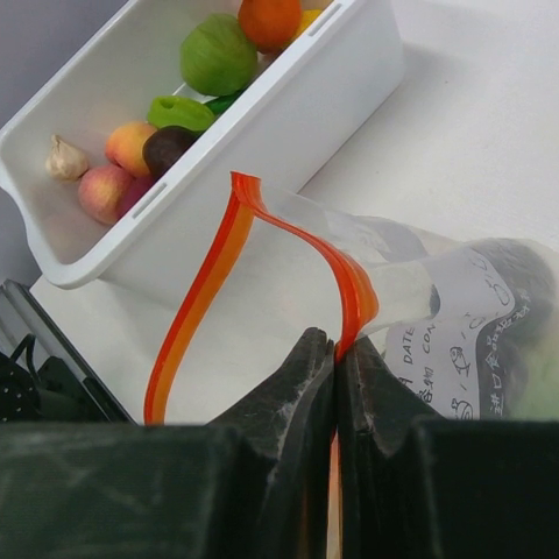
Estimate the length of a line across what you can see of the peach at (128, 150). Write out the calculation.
Actual size: about 5.7 cm
Edge pixels: (126, 169), (133, 123)
Size in pixels = sqrt((133 - 126)^2 + (169 - 123)^2) = 47 px
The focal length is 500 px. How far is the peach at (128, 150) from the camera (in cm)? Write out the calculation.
Distance from the camera = focal length * actual size / size in pixels = 500 * 5.7 / 47 = 60.6 cm
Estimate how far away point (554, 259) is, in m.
0.396
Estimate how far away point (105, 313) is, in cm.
58.4
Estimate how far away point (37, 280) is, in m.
0.715
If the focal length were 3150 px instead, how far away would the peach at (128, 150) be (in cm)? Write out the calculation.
Distance from the camera = focal length * actual size / size in pixels = 3150 * 5.7 / 47 = 382.0 cm
